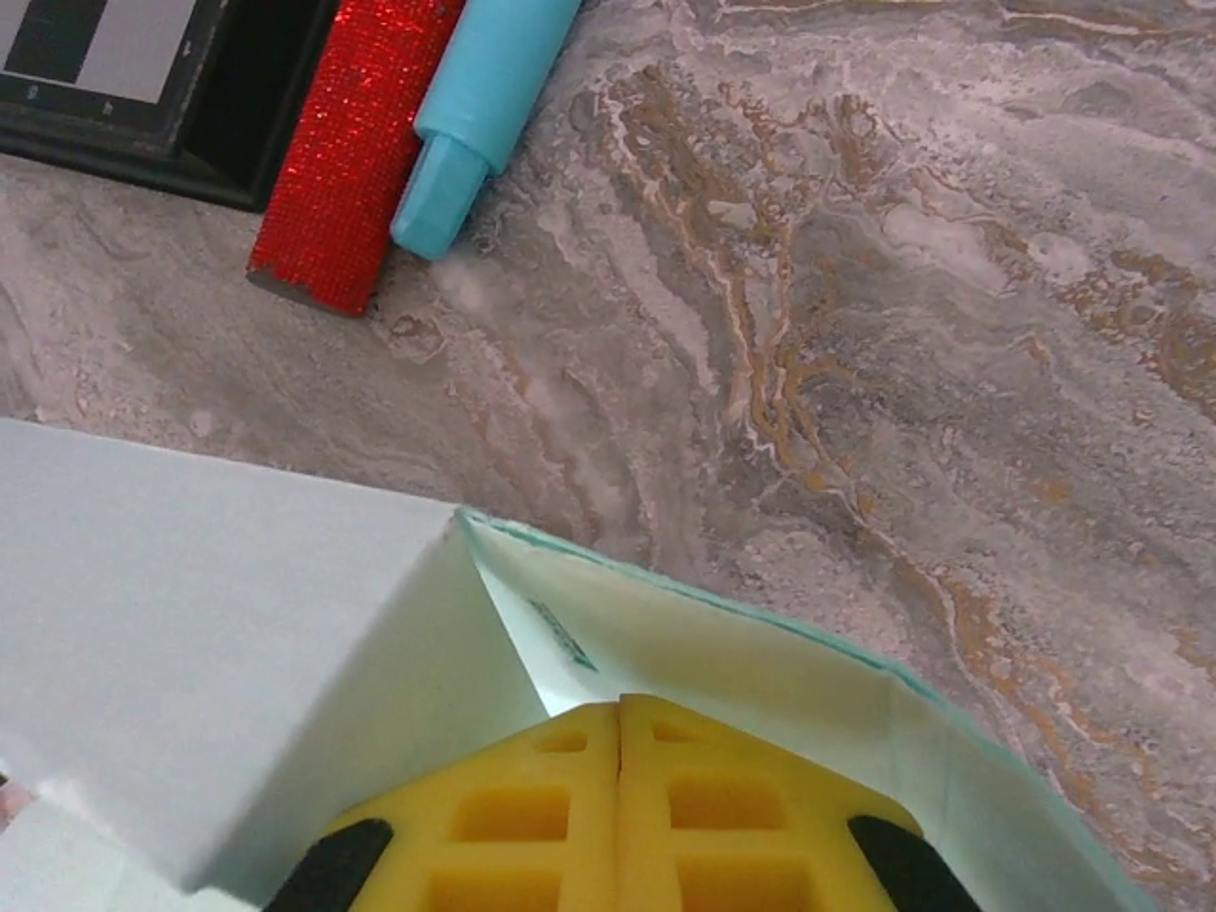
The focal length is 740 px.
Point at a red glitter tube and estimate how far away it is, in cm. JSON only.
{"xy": [323, 238], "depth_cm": 23.7}
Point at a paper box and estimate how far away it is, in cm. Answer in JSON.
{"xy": [242, 646], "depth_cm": 6.9}
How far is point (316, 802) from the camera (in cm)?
6.3
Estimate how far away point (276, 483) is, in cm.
8.9
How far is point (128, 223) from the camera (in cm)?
30.5
